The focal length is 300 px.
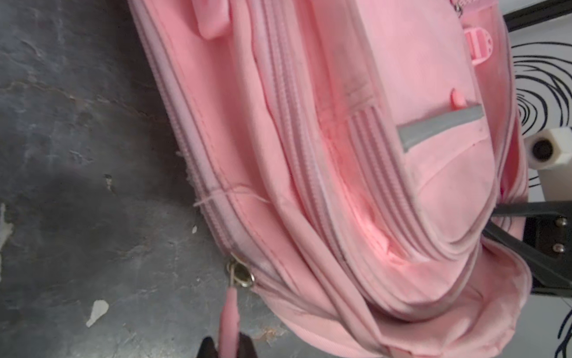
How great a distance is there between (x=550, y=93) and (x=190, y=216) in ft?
2.81

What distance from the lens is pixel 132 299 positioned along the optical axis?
0.403 ft

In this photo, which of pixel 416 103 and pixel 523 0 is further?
pixel 523 0

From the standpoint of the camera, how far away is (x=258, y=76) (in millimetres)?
101

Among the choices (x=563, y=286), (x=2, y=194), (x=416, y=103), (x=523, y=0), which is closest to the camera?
(x=2, y=194)

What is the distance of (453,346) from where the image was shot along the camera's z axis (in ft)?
0.49

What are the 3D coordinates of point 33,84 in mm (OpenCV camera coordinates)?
(-95, -34, 96)

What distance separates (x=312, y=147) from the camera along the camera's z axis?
0.341 ft

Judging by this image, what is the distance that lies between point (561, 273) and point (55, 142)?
355 millimetres

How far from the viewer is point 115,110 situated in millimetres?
120

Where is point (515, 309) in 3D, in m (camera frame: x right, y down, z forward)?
(0.122, 0.067, 0.191)

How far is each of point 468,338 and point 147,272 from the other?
0.15m

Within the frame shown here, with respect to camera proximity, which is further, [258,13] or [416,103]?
[416,103]

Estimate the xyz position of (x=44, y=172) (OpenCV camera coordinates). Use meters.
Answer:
(-0.092, -0.002, 0.098)

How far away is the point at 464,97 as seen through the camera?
0.631 ft

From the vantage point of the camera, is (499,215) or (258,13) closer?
(258,13)

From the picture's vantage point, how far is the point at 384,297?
127 millimetres

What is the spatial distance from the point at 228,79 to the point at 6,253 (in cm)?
9.7

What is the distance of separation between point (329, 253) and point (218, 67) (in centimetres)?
7.3

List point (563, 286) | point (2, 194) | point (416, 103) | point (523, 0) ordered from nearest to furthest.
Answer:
point (2, 194), point (416, 103), point (563, 286), point (523, 0)

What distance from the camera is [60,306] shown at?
0.10 metres

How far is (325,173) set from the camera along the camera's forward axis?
0.352ft

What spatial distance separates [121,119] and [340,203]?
0.321 feet
